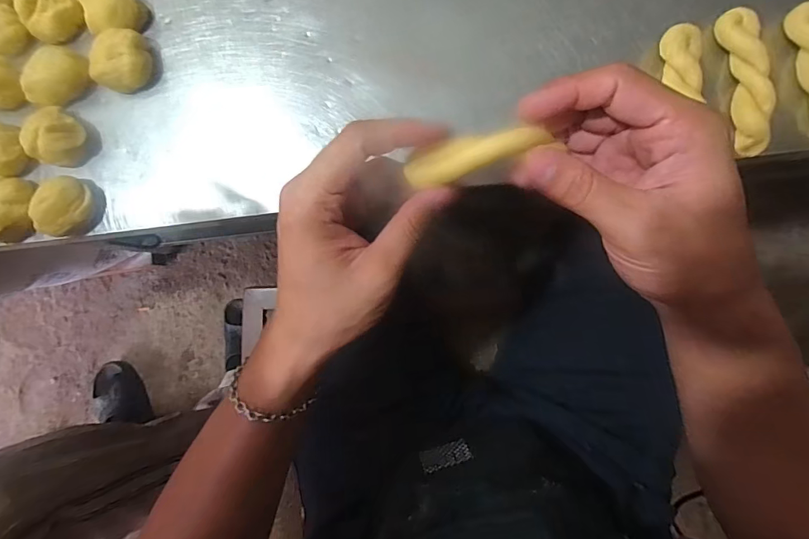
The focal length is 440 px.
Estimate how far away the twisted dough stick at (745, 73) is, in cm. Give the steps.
Edges: (735, 7), (761, 154)
True size ≈ 10.2 cm
Apparent size = sqrt((761 - 735)^2 + (154 - 7)^2) = 149 px
Distance from the camera = focal length * true size / apparent size = 440 * 10.2 / 149 = 30.1 cm
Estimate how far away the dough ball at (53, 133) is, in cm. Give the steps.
Edges: (19, 137), (88, 137)
True size ≈ 5.3 cm
Apparent size = 88 - 19 = 69 px
Distance from the camera = focal length * true size / apparent size = 440 * 5.3 / 69 = 33.8 cm
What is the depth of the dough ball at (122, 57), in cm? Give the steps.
Edges: (88, 60), (156, 60)
True size ≈ 5.3 cm
Apparent size = 156 - 88 = 68 px
Distance from the camera = focal length * true size / apparent size = 440 * 5.3 / 68 = 34.3 cm
